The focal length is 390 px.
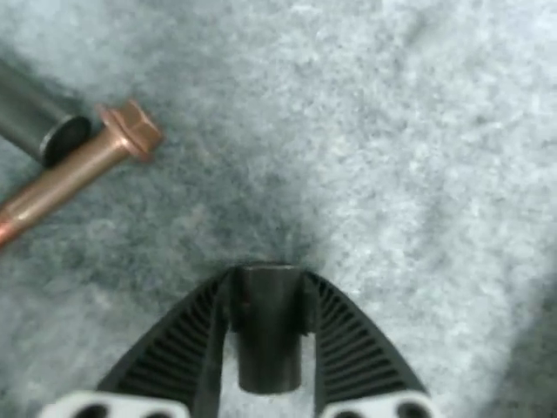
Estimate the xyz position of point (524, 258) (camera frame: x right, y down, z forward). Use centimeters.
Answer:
(7.6, 1.6, 12.7)

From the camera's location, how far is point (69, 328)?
0.375 feet

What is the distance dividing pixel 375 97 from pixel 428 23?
3.2cm

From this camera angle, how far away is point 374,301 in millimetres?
122

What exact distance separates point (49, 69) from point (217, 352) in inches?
3.86

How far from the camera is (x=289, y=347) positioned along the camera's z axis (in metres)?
0.109

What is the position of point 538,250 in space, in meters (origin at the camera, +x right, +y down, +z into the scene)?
(0.081, 0.013, 0.128)

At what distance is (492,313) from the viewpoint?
0.125 meters

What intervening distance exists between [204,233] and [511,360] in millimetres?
104

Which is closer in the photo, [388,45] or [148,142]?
[148,142]

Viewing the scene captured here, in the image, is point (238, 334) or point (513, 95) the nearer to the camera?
point (238, 334)

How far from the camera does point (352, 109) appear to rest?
0.126m

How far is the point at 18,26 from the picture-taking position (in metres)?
0.120

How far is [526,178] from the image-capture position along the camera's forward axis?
13.0 cm

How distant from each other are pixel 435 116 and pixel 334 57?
0.125 ft

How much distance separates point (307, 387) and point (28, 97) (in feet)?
0.371

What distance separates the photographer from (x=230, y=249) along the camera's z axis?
0.392 ft

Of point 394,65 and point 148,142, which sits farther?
point 394,65

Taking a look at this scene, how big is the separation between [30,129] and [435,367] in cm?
13.5

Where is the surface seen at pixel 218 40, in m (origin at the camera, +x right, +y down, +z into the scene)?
(-0.022, -0.053, 0.124)

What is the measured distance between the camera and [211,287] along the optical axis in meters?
0.111
